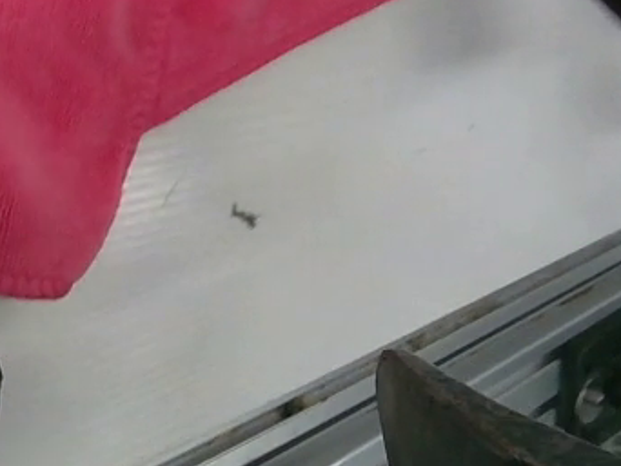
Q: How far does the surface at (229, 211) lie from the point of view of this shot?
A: 225 millimetres
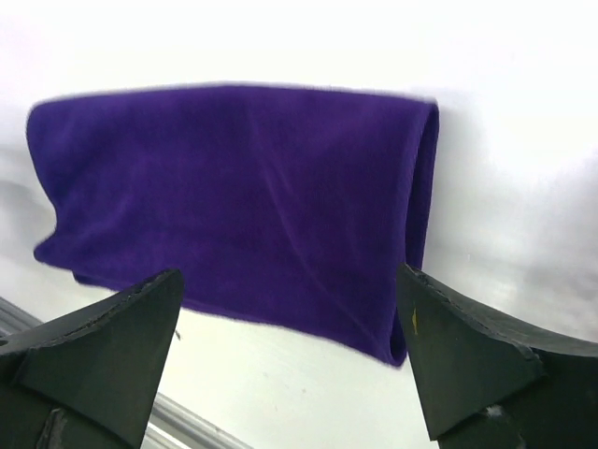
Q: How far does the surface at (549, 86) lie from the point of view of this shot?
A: 169 millimetres
